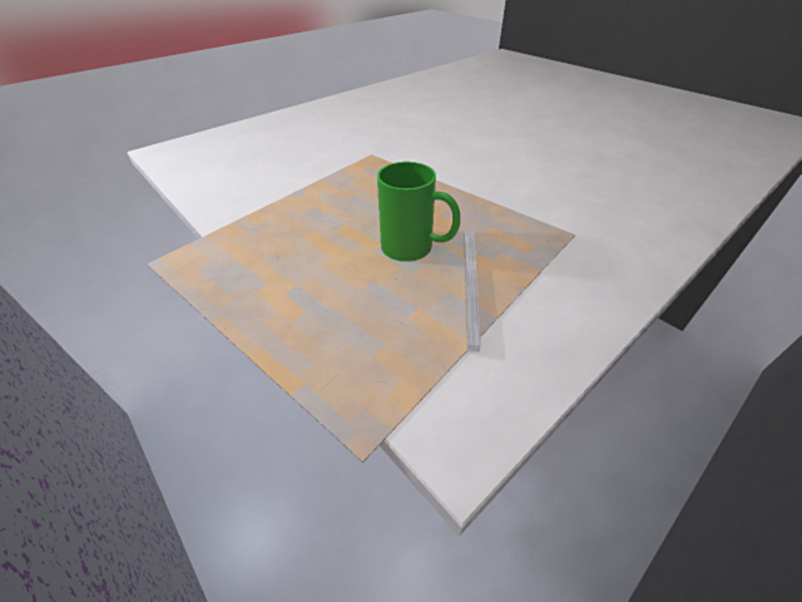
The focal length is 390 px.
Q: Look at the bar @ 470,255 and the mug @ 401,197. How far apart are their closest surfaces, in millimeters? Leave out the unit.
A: 26
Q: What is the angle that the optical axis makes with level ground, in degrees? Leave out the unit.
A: 45
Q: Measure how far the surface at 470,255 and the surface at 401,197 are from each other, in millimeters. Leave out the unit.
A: 121
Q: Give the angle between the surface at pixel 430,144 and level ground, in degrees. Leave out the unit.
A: 0
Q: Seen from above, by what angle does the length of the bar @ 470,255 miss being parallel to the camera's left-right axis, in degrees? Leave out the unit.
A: 84
